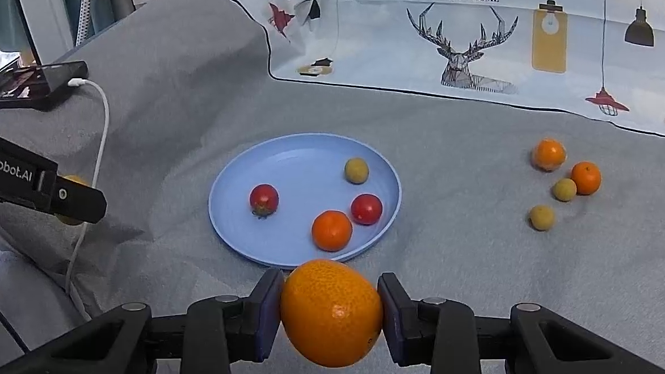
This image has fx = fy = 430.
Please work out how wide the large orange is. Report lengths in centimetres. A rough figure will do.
3 cm.
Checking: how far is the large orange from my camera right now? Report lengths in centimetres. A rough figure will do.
11 cm.
